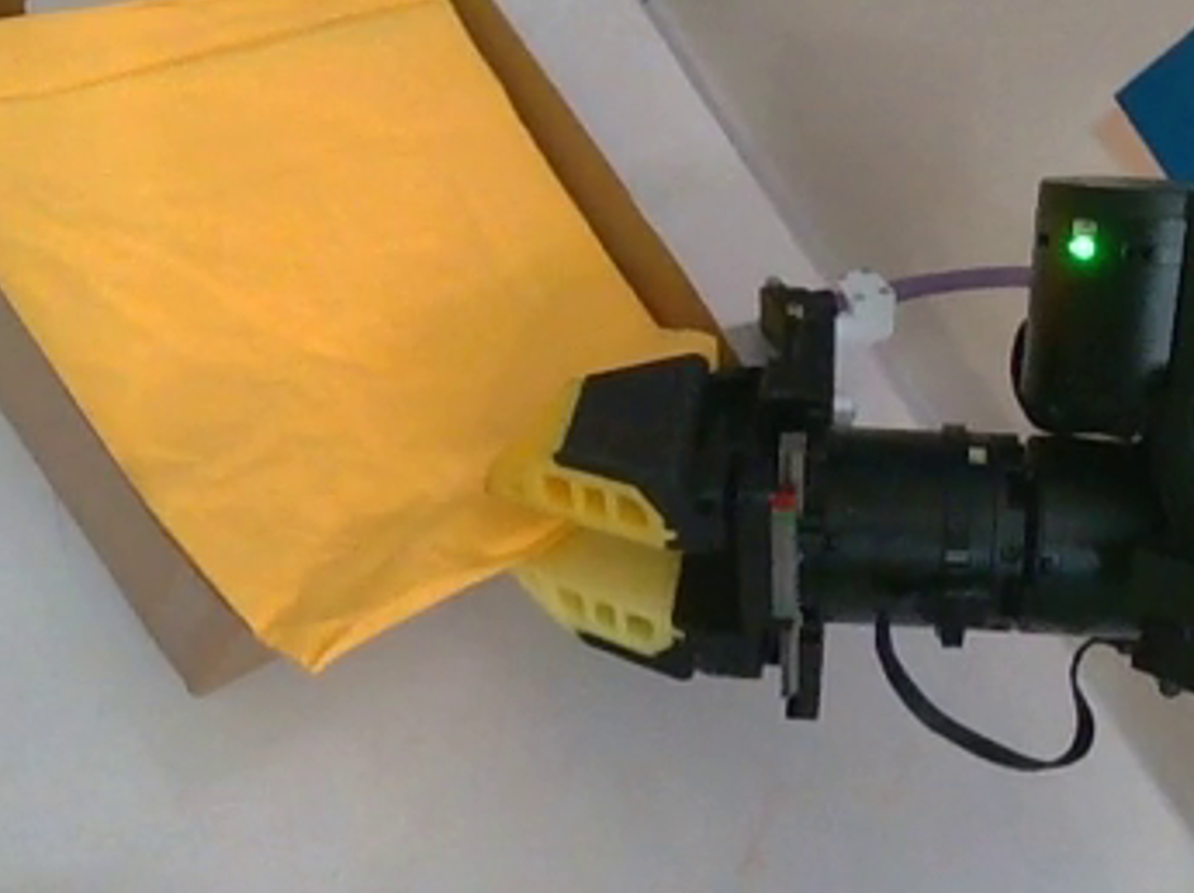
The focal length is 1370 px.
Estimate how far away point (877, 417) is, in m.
0.602
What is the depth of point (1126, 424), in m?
0.357
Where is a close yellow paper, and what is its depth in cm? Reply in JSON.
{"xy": [292, 247], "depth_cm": 42.4}
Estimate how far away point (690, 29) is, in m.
0.692
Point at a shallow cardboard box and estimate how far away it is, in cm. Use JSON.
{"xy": [205, 642], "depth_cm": 37.6}
